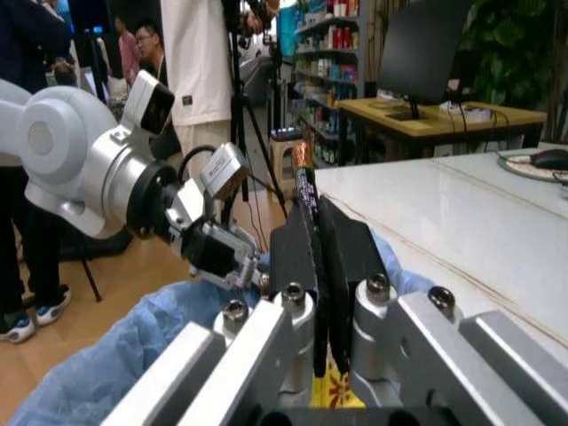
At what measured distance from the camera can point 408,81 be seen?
1537 mm

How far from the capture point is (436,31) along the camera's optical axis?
1366 millimetres

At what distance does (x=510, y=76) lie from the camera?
2.203 metres

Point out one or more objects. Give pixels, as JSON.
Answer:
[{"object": "blue bag", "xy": [115, 364]}, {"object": "thin dark wrapper strip", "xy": [304, 181]}]

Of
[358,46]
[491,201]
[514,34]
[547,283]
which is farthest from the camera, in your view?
[358,46]

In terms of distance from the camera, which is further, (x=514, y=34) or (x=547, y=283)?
(x=514, y=34)

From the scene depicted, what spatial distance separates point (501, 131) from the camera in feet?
4.623

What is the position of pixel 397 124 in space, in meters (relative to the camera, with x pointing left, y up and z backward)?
(-0.631, 0.356, -1.524)

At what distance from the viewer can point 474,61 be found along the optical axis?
1.850 meters

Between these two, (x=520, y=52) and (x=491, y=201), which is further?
(x=520, y=52)

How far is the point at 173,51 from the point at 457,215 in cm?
109.3

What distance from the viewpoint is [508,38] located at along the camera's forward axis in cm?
210.0

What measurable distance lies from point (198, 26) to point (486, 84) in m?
2.280

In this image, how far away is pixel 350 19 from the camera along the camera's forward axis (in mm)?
2907

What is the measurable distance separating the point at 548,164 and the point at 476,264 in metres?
0.515

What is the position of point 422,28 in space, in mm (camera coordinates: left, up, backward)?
(-741, 716, -1470)

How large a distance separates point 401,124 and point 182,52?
43.21 inches

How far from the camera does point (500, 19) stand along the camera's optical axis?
6.953 feet
